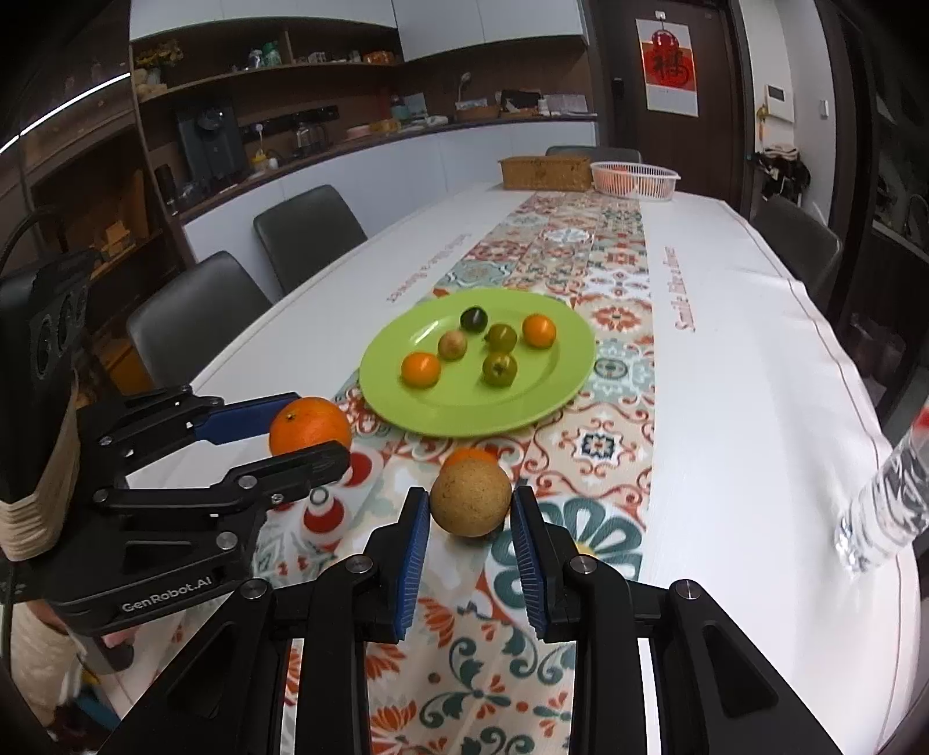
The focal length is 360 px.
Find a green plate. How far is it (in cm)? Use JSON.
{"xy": [459, 407], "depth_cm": 29.0}
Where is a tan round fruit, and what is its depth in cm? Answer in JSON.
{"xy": [469, 496], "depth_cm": 10.5}
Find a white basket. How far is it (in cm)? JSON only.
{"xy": [617, 179], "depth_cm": 76.1}
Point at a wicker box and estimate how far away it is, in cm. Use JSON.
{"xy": [559, 171], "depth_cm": 83.0}
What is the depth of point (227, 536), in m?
0.079
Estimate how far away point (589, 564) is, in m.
0.076
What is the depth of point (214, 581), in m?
0.071
